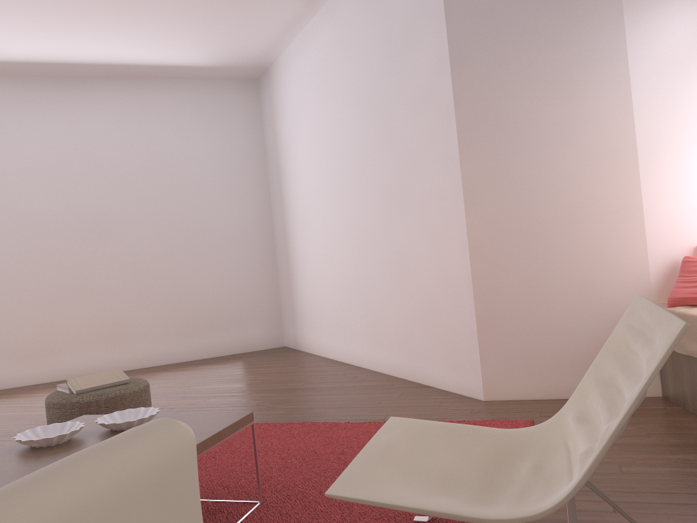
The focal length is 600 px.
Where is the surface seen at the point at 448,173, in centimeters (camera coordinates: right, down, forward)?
(65, -56, 389)

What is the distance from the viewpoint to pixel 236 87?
720 cm

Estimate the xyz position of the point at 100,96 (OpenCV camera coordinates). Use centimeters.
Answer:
(-273, -182, 665)

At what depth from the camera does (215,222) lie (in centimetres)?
705

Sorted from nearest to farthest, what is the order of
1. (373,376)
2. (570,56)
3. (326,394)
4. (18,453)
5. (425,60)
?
(18,453) → (570,56) → (425,60) → (326,394) → (373,376)

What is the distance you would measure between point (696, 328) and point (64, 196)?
237 inches

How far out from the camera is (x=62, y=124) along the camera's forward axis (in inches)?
256

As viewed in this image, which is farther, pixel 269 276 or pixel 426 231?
pixel 269 276

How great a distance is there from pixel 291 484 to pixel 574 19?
3.00 meters

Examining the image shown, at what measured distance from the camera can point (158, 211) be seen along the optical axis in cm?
683

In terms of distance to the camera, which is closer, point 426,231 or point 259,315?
point 426,231

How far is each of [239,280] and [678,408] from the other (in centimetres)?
500

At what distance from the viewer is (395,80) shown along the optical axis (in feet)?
14.4

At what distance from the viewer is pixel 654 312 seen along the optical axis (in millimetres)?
1555

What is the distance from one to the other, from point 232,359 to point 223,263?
1143 mm

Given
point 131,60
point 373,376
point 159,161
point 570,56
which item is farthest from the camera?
point 159,161

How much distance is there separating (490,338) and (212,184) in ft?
14.3

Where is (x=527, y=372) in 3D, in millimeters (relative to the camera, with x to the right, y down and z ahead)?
(1090, 675, 3683)

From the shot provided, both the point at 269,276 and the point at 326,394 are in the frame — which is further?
the point at 269,276

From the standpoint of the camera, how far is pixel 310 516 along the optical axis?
2267 millimetres

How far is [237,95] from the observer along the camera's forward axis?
7202 mm

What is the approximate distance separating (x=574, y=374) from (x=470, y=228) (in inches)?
42.0

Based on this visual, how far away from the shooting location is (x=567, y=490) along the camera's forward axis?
4.44 ft
